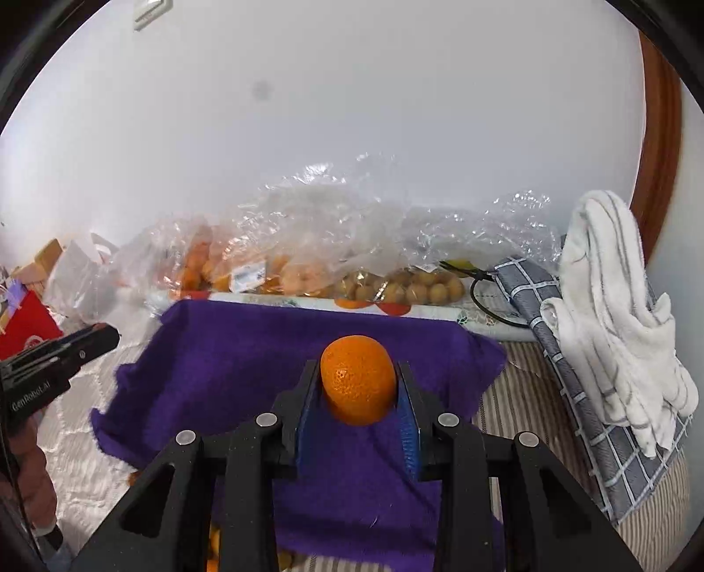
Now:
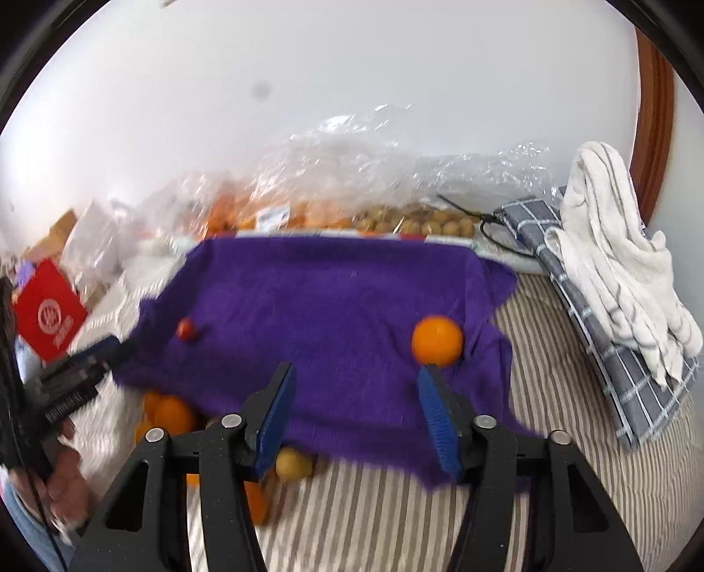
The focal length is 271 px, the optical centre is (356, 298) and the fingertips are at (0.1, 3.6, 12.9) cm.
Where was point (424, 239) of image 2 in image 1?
[408, 312]
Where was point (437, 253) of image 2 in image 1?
[421, 328]
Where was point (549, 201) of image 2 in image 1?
[548, 267]
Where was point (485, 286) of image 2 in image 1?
[472, 362]
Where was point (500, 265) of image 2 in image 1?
[489, 342]
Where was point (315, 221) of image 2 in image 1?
[292, 286]
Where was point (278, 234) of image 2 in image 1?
[252, 300]
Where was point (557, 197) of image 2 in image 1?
[557, 259]
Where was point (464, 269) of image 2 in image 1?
[450, 344]
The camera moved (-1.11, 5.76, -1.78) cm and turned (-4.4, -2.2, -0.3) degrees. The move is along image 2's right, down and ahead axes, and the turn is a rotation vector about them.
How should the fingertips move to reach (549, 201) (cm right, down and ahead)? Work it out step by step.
Same point in image 1: (548, 267)
Lens distortion: too large to triangulate
Depth ≈ 21.6 cm
Right of the camera ≈ 20.0 cm
Down from the camera ≈ -10.1 cm
Offset = (right, down, depth) - fingertips = (20.0, -10.1, 21.6) - (0.1, 3.6, 12.9) = (19.9, -13.7, 8.7) cm
Would the fingertips close on that exact spot? no
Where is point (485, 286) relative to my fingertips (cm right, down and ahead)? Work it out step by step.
Same point in image 1: (472, 362)
Lens distortion: too large to triangulate
Depth ≈ 22.1 cm
Right of the camera ≈ 11.4 cm
Down from the camera ≈ -1.1 cm
Offset = (right, down, depth) - fingertips = (11.4, -1.1, 22.1) - (0.1, 3.6, 12.9) = (11.3, -4.7, 9.2) cm
Would the fingertips close on that exact spot? no
